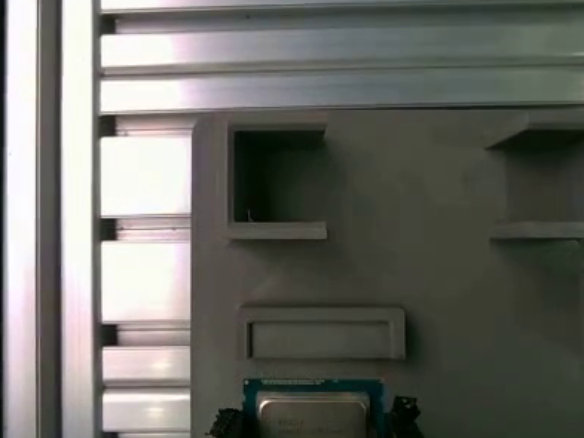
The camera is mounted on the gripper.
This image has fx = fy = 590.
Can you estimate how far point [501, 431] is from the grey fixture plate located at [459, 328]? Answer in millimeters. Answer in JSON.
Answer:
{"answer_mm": 40}
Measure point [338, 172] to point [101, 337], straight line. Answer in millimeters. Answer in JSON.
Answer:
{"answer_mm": 110}
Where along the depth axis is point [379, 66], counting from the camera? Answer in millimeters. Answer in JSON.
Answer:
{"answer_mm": 227}
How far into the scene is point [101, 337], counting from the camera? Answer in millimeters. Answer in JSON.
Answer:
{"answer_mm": 225}
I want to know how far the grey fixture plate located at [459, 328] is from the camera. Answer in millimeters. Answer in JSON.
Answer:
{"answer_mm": 216}
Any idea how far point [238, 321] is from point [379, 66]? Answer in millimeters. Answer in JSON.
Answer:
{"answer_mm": 111}
